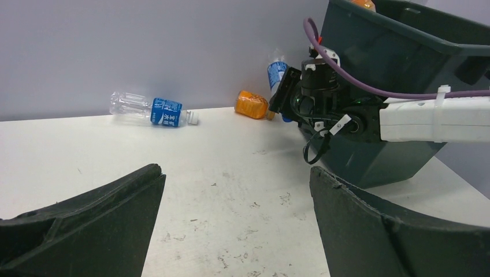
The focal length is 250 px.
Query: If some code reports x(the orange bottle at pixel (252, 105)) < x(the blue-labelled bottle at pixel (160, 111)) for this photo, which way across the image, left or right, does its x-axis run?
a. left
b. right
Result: a
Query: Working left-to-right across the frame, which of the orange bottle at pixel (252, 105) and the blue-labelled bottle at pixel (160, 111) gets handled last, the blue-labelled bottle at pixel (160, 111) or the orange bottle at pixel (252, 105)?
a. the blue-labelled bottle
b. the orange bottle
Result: b
